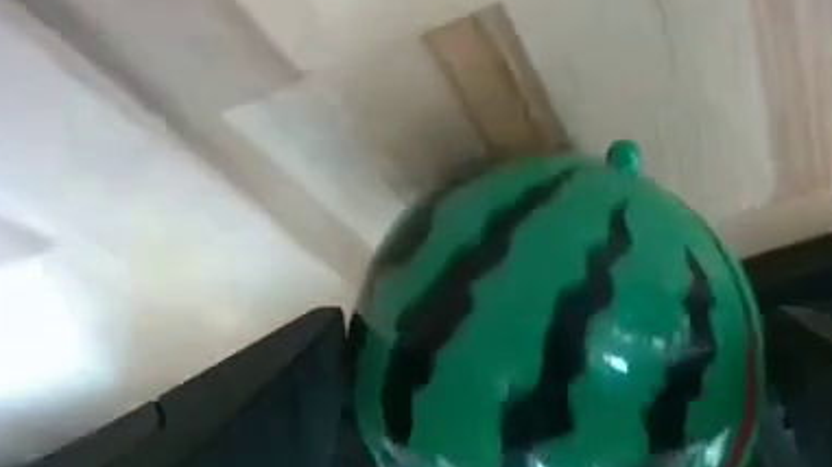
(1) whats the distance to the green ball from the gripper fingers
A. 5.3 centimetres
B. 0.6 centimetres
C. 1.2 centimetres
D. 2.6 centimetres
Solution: D
